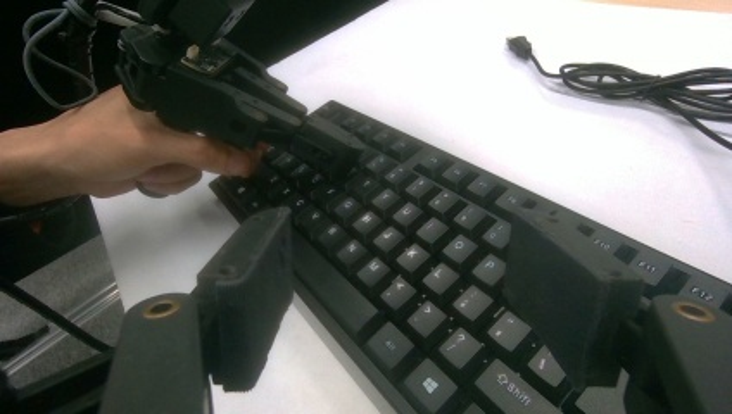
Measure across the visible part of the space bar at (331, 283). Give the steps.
True size ≈ 1.6 cm
Opposite edges: (318, 297), (340, 275)
Size in pixels = √((340 − 318)² + (297 − 275)²) = 31 px
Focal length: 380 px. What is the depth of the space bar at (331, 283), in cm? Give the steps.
Distance = focal length × true size / size in pixels = 380 × 1.6 / 31 = 19.6 cm
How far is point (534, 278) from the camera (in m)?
0.09
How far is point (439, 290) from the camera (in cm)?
17.3
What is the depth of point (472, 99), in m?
0.31
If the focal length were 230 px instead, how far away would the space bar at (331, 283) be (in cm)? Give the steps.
Distance = focal length × true size / size in pixels = 230 × 1.6 / 31 = 11.9 cm
